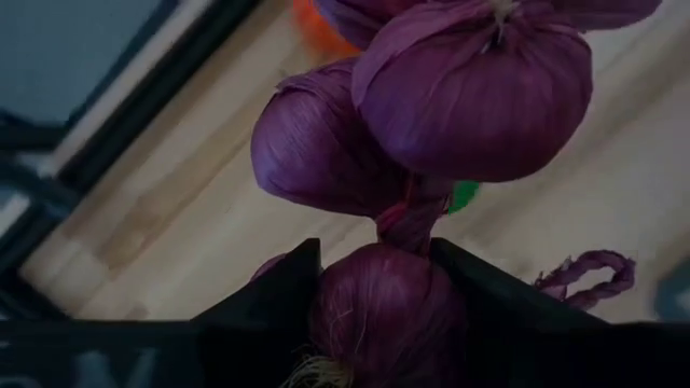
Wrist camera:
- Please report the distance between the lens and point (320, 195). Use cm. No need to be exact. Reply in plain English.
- 10 cm.
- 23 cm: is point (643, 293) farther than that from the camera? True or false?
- true
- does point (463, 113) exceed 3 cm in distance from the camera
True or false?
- true
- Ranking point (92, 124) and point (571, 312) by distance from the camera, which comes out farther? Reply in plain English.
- Looks like point (92, 124).
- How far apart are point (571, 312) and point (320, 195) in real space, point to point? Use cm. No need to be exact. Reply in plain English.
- About 6 cm.
